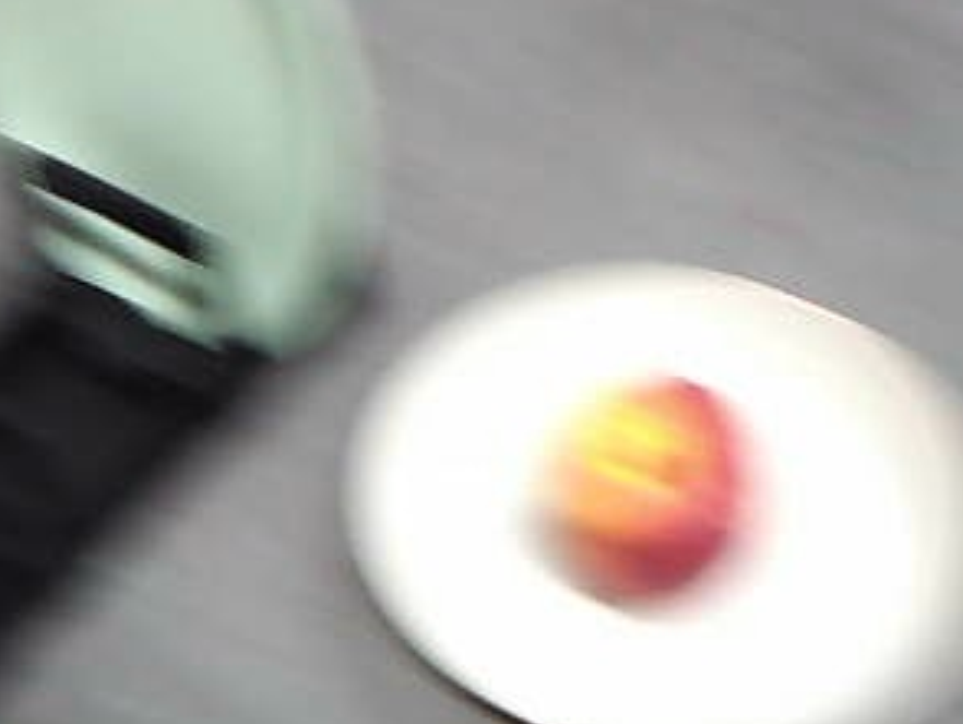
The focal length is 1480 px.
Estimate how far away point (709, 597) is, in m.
0.498
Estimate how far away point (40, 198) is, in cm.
59.0
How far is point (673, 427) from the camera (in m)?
0.464
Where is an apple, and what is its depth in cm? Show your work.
Pixel: (653, 479)
Endpoints: (617, 392), (681, 585)
Size in pixels = √((681 - 617)² + (585 - 392)²) = 203 px
True size ≈ 6.5 cm
Distance from the camera = focal length · true size / size in pixels = 1480 · 6.5 / 203 = 47.4 cm
